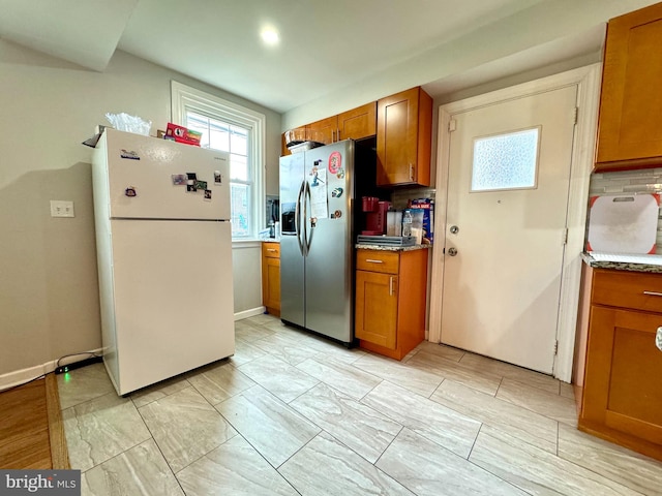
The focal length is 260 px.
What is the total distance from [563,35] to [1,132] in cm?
354

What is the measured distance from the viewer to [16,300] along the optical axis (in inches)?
68.7

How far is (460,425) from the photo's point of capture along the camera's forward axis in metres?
1.42

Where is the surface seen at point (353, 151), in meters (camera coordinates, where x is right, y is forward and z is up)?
(0.18, 2.13, 0.79)

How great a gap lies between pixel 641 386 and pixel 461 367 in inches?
37.7

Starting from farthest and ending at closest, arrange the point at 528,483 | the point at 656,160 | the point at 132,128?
the point at 132,128 → the point at 656,160 → the point at 528,483

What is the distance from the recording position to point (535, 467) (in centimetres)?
117

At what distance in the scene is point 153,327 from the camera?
65.6 inches

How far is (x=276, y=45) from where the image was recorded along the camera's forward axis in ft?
6.63

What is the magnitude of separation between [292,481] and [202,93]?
312 cm

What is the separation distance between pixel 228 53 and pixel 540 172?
2594 mm

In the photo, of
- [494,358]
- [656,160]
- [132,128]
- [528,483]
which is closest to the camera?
[528,483]

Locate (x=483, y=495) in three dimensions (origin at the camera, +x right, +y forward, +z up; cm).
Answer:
(61, 104, -99)

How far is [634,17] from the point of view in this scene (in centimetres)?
132

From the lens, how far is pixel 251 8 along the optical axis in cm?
166

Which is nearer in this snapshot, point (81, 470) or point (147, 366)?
point (81, 470)

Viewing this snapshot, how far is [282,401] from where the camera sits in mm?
1595

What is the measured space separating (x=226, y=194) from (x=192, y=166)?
29cm

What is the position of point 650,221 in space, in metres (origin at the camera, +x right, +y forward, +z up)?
(1.92, 1.55, 0.16)

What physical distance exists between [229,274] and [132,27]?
1.89 m

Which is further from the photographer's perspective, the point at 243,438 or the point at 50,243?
the point at 50,243

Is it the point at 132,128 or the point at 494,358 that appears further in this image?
the point at 494,358

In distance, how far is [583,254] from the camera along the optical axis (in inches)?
64.9
